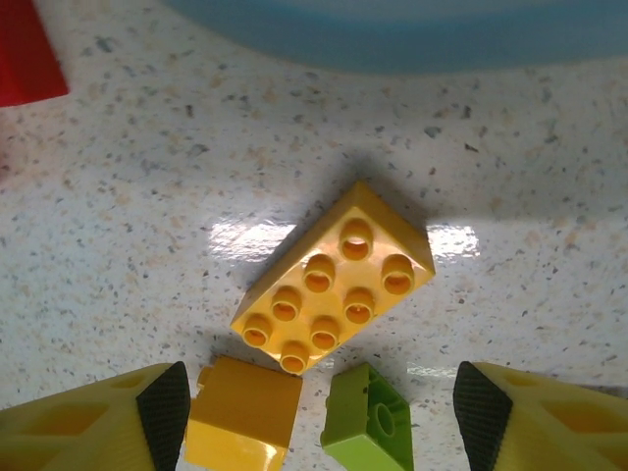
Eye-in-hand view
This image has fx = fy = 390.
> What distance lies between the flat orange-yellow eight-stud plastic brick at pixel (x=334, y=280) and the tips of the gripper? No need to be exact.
around 3 centimetres
